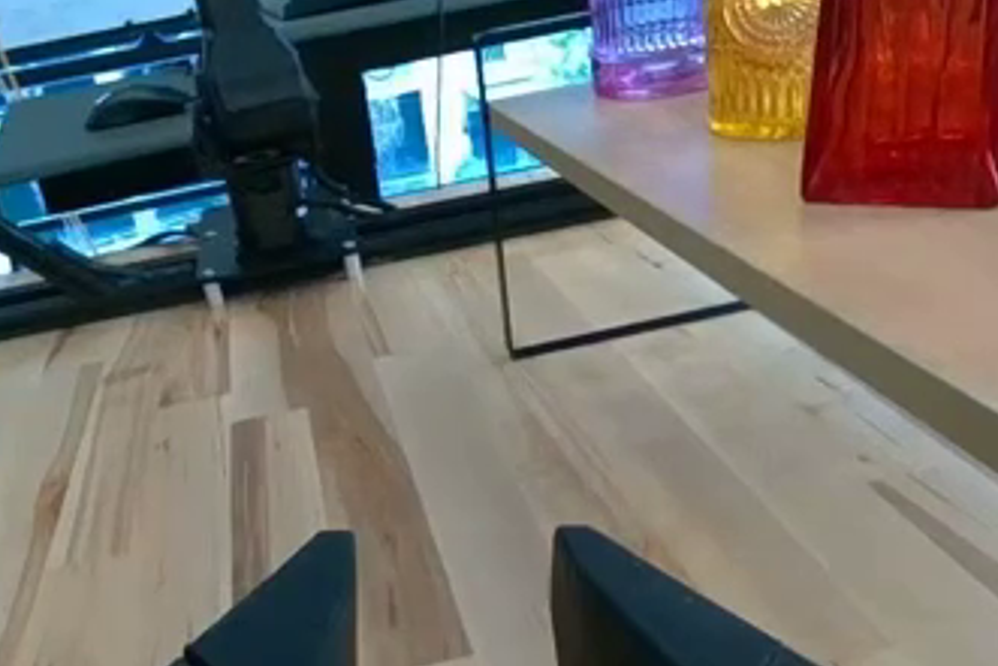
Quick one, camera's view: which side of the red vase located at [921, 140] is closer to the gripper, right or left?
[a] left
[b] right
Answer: a
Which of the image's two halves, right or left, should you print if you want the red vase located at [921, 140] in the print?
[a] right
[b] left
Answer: a
